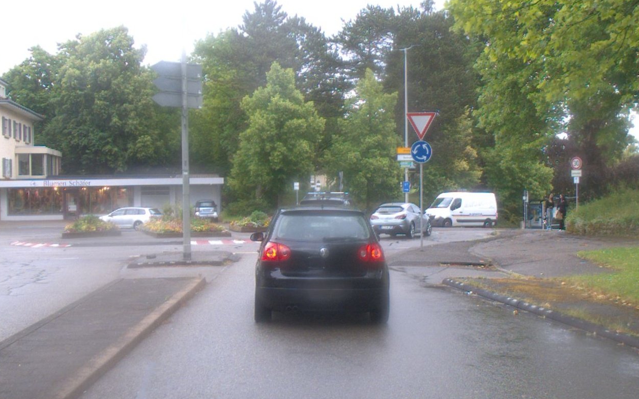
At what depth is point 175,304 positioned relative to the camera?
11.3 m

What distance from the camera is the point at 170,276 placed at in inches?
614

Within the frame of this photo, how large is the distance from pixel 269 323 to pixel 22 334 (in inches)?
115

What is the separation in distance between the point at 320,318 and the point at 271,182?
156 feet

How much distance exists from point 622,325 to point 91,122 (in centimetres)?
7299

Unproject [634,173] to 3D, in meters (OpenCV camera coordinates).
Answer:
(29.13, -2.32, 76.68)

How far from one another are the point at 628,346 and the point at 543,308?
2597 mm

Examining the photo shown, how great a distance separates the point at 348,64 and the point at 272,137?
19.3 metres

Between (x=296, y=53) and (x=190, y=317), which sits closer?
(x=190, y=317)

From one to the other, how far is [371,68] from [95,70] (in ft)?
88.4

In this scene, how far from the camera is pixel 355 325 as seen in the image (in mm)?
10253

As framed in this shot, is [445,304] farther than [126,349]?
Yes

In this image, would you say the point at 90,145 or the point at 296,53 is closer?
the point at 296,53

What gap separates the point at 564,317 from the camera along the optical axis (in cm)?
1089

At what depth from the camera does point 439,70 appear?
222 feet

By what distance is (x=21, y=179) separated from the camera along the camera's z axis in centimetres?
6990

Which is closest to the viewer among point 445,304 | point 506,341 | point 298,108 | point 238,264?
point 506,341

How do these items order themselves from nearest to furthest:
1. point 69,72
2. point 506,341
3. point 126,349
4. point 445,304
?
point 126,349 → point 506,341 → point 445,304 → point 69,72

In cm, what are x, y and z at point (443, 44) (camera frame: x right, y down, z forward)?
(1066, -1270, 7087)

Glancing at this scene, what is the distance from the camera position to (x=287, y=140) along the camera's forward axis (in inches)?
2258

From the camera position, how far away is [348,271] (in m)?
9.81

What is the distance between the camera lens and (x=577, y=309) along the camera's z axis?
426 inches

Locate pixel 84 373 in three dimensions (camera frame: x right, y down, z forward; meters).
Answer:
(-1.94, 1.37, 6.74)
